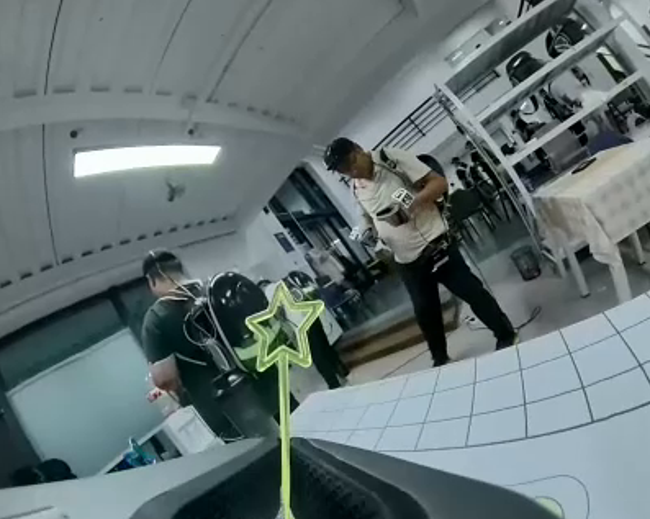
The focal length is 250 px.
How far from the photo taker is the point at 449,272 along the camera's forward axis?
1487 mm

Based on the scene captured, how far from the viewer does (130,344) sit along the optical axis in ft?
7.25

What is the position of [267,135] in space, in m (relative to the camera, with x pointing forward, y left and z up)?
(2.787, 0.618, 1.461)

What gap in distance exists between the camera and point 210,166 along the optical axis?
2.57 metres

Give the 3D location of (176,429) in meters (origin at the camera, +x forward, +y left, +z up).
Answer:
(1.585, 1.287, -1.452)

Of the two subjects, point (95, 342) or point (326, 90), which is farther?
point (326, 90)

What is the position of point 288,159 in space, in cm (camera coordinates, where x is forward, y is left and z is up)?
(324.9, 44.3, 132.4)

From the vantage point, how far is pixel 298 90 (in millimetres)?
2553

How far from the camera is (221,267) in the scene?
3.23 metres

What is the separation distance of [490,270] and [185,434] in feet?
11.86

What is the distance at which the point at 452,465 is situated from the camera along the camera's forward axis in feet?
0.66

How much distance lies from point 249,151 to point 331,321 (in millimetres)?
2480

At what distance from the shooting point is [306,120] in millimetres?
3021

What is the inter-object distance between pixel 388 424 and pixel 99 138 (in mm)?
2311

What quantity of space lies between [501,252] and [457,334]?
5.136 feet

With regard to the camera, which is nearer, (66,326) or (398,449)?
(398,449)

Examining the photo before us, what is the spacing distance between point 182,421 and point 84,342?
149.0 cm

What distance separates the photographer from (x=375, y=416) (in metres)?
0.38

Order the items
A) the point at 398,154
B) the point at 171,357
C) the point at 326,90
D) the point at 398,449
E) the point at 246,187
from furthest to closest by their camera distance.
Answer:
the point at 246,187
the point at 326,90
the point at 398,154
the point at 171,357
the point at 398,449

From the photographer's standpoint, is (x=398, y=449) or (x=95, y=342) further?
(x=95, y=342)

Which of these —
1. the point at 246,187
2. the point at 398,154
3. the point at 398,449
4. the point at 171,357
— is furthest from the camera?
the point at 246,187

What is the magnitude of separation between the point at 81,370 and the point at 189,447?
1483 mm

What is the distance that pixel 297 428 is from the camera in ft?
1.60
